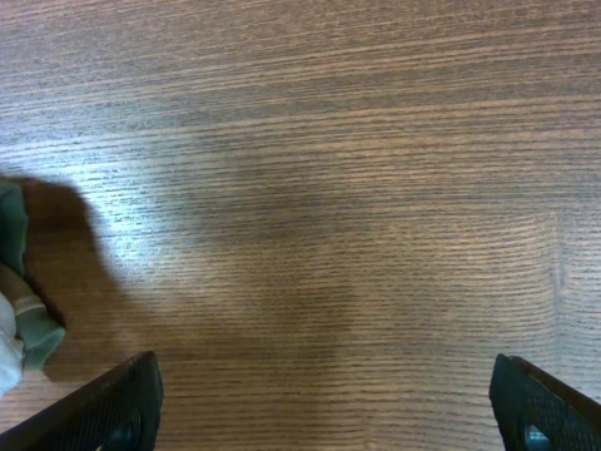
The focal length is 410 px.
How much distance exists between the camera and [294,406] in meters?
0.169

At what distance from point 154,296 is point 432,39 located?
0.517 ft

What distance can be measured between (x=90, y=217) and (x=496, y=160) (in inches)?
6.84

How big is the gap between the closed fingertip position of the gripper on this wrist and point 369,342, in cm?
7.2

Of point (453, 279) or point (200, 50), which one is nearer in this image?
point (453, 279)

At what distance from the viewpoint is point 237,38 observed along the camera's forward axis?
6.82 inches

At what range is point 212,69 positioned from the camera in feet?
0.576

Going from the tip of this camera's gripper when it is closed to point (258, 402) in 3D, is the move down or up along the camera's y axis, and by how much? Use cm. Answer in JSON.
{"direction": "down", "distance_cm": 4.0}

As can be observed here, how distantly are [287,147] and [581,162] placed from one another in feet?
0.379

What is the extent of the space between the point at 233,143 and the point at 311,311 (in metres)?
0.077

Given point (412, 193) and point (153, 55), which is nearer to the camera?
point (412, 193)

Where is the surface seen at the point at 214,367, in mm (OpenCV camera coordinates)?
(-36, 60, 176)

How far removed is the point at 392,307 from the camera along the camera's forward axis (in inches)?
6.33

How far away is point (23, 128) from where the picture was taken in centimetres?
19.4

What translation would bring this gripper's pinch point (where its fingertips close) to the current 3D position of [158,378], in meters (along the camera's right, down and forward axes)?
(-0.041, 0.001, 0.002)

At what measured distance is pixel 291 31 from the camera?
0.169 m

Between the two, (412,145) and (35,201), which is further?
(35,201)

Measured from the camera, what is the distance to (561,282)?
0.148 m

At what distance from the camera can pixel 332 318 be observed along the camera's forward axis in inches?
6.53

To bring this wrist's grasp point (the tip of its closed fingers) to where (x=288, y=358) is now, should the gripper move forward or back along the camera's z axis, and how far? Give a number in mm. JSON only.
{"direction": "forward", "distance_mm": 75}

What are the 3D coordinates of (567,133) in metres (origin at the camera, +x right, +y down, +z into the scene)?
(0.103, -0.035, 0.147)

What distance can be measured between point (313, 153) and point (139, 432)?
0.377ft

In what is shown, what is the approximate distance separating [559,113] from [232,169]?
0.434 ft

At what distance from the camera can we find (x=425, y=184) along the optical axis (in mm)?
158

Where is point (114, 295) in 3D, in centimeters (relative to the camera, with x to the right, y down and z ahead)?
(-8.1, 3.1, 18.5)
